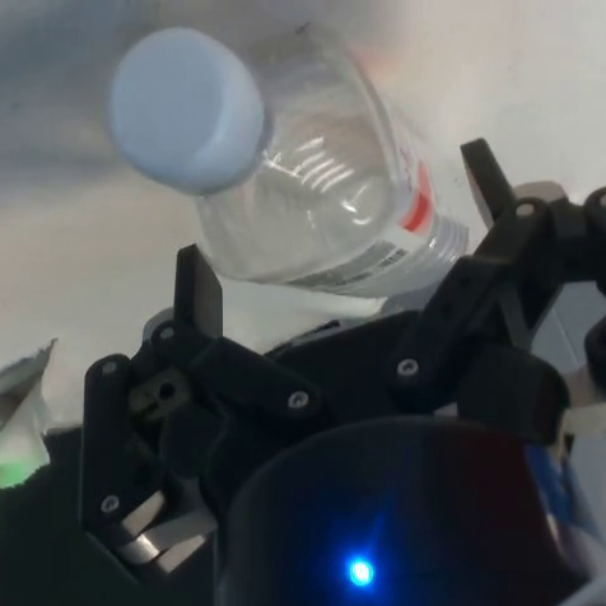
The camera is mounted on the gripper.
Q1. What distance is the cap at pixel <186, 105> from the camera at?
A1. 16.0 centimeters

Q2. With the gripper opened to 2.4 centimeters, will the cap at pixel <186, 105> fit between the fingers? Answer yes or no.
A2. no

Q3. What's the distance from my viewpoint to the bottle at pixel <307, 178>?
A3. 19.4 centimeters

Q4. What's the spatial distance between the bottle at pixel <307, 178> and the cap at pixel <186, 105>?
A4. 4.5 centimeters

